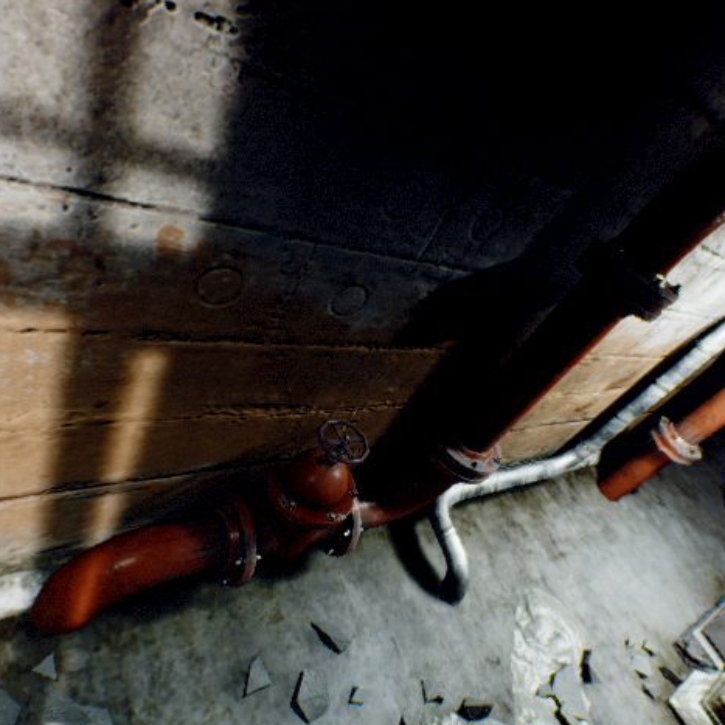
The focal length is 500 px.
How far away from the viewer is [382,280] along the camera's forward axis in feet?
4.68

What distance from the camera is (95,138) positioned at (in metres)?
0.87

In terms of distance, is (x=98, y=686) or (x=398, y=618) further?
(x=398, y=618)

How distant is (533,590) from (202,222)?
2.80 m

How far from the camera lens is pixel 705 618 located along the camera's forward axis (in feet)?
10.5

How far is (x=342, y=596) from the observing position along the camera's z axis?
2.32m

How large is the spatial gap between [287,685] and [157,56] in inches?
82.5

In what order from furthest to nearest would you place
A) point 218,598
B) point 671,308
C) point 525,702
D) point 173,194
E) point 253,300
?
point 671,308
point 525,702
point 218,598
point 253,300
point 173,194

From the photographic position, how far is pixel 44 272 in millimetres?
1000

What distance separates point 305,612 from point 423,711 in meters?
0.68

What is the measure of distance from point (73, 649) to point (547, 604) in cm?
238

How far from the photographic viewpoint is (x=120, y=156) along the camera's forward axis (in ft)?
2.98

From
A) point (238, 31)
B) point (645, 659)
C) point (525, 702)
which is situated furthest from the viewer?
point (645, 659)

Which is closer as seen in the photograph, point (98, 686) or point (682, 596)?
point (98, 686)

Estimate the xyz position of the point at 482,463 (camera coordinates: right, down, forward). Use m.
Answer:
(0.57, 0.48, 2.28)

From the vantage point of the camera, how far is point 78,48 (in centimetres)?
78

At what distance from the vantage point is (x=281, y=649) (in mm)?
2025

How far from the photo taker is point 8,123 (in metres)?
0.81

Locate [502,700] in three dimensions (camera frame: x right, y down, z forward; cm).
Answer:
(68, 165, 228)

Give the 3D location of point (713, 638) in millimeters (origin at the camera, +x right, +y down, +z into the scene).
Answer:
(2235, 1763, 2932)

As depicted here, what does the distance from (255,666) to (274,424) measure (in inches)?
38.4

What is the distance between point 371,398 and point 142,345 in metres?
0.89

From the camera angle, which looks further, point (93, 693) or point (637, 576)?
point (637, 576)
